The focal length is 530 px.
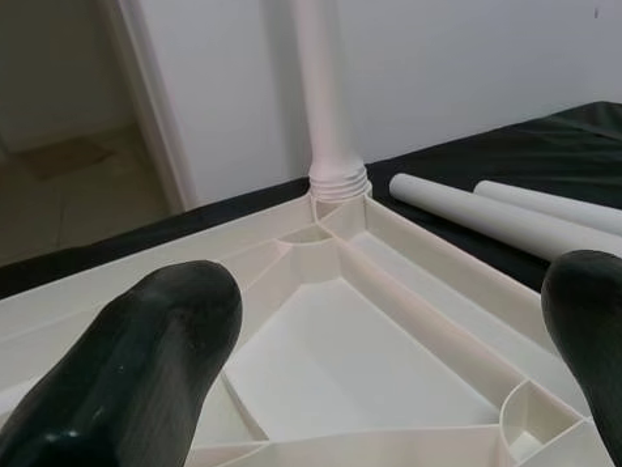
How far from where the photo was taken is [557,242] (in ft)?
1.08

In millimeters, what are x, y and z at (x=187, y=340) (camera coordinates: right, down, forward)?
(-18, 16, 80)

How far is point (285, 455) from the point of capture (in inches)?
8.39

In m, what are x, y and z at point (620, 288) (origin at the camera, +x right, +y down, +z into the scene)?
(0.046, 0.008, 0.075)

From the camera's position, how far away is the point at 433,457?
0.668 ft

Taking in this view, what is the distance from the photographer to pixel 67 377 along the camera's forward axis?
0.06m

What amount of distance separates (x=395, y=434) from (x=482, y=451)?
3.5cm

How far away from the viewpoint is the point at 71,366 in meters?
0.06

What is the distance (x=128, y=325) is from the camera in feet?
0.23

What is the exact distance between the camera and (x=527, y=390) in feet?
0.70

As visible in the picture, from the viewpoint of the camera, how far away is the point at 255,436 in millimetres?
241

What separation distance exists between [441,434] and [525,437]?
0.133 ft

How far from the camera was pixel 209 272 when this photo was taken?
0.10m

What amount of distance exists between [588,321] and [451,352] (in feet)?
0.62

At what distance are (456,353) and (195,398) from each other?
0.660ft

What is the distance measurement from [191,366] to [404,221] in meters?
0.32

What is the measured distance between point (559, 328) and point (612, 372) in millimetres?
17

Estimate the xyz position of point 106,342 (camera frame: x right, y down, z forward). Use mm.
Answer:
(-25, 13, 67)
